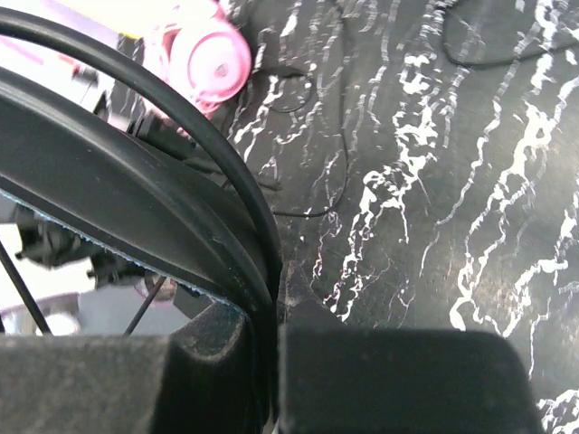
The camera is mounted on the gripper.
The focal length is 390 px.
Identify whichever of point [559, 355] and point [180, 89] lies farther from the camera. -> point [180, 89]
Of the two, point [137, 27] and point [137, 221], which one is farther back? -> point [137, 27]
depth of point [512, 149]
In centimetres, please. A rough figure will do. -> 37 centimeters
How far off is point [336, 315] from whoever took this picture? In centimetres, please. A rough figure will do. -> 50 centimeters
